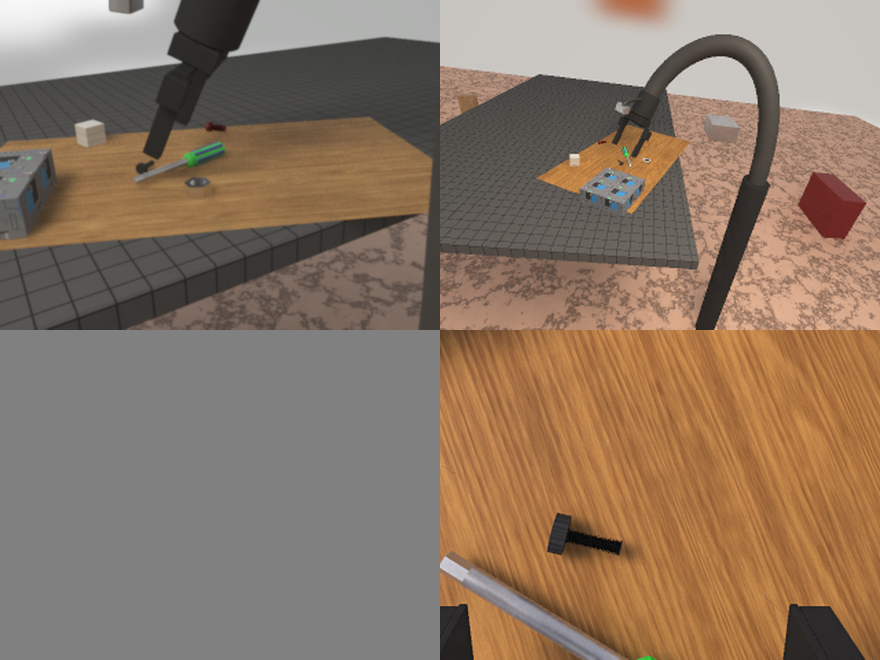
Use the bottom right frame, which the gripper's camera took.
1. Are the gripper and the bolt at column 566, row 536 aligned to within 2 inches?
Yes
2. How far ahead, along the approach direction, is the bolt at column 566, row 536 from the gripper fingers, in inches?
1.4
